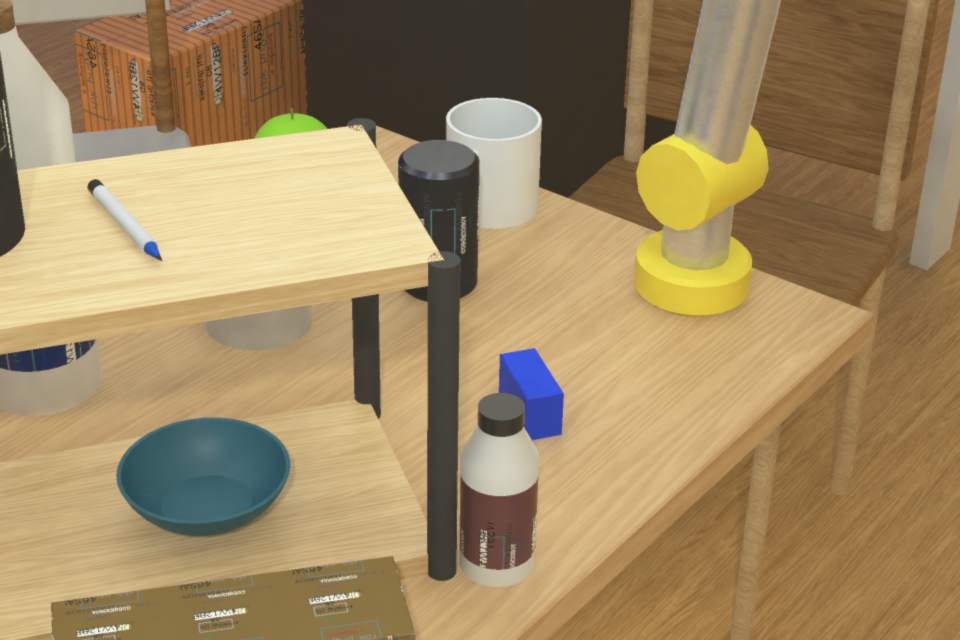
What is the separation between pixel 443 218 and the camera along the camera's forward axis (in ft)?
4.620

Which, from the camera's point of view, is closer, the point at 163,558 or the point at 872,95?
the point at 163,558

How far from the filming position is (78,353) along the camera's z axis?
130.6 centimetres

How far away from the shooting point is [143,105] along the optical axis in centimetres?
294.0

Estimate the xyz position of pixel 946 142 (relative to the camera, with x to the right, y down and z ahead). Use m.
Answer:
(0.815, -0.310, 3.056)

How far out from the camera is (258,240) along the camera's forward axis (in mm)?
1057

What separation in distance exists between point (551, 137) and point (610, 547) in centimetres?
160.5

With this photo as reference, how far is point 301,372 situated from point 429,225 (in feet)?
0.524

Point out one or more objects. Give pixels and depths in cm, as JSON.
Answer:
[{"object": "mug", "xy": [501, 158], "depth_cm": 152.4}, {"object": "pen", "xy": [124, 218], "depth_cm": 105.8}]

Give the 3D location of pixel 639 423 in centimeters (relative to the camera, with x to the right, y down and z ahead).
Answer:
(12.0, 7.8, 131.9)

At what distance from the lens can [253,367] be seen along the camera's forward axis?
4.502ft

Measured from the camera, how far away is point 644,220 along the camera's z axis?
240.5cm

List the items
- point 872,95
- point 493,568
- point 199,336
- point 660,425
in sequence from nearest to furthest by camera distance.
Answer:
point 493,568, point 660,425, point 199,336, point 872,95

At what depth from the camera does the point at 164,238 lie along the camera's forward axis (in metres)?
1.057

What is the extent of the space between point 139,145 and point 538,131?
1.170 m

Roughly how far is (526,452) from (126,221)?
0.951 feet

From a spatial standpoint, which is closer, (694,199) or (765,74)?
(694,199)

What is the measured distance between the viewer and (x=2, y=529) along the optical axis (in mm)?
1177
